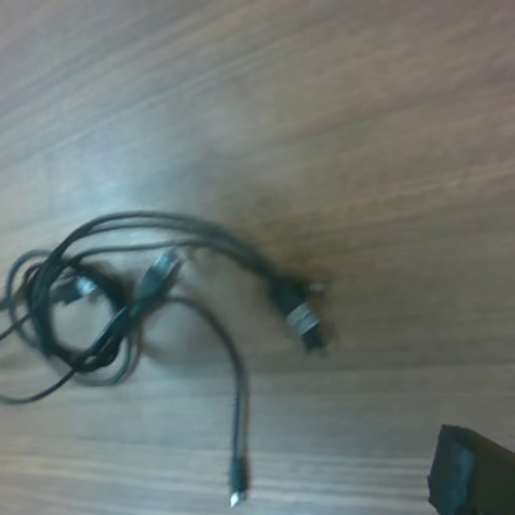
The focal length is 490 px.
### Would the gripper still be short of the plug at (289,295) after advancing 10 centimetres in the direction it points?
Yes.

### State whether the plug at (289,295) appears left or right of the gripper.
right

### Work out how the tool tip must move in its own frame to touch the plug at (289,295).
4.6 centimetres to the right, 5.9 centimetres down, 18.0 centimetres forward.

